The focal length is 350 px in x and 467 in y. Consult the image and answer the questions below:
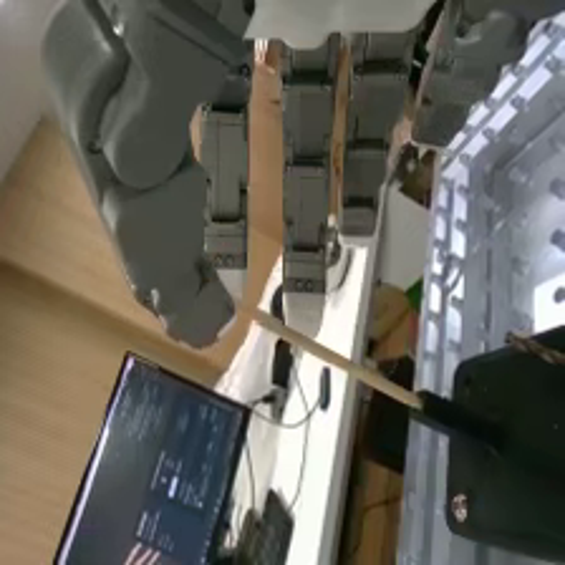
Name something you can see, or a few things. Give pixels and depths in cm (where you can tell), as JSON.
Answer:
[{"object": "black block", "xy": [505, 493], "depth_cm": 15.0}, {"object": "chopstick", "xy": [346, 364]}]

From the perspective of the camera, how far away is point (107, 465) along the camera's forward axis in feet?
2.57

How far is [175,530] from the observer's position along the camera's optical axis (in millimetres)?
763

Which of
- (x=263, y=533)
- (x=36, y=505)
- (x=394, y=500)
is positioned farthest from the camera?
(x=36, y=505)

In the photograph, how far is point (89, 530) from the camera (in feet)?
2.47

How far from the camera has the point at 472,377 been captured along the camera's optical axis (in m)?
0.19

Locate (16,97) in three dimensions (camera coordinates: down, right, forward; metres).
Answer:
(-0.915, -1.776, 2.261)

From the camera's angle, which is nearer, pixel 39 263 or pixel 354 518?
pixel 354 518

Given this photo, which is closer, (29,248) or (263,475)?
(263,475)

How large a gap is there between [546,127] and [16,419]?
9.401ft

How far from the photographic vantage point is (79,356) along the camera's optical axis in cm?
240.5

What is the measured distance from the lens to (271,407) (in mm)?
972

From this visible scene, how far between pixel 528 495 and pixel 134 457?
825 millimetres

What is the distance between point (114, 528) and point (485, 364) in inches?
33.11

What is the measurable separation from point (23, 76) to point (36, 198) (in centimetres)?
59.2

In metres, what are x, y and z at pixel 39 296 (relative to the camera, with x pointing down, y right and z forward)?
(0.081, -1.756, 2.436)

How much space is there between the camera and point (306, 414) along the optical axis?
0.69 m

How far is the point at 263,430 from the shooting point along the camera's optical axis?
99.2 centimetres
